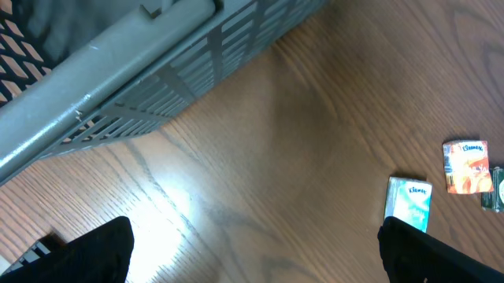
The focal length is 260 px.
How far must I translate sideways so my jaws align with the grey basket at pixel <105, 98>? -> Left: 7 cm.
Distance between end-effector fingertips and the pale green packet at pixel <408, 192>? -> 33 cm.
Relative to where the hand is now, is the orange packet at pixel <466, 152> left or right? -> Right.
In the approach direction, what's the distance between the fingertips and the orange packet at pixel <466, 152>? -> 24 cm.
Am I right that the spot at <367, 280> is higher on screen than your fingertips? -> No.
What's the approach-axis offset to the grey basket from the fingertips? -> 5 cm.
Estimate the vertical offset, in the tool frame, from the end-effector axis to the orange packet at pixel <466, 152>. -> Down: 10 cm.
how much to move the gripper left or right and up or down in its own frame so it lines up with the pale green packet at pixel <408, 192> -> Right: 21 cm / down: 14 cm.
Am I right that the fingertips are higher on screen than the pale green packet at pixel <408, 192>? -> No.
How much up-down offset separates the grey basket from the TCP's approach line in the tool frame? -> Up: 4 cm.
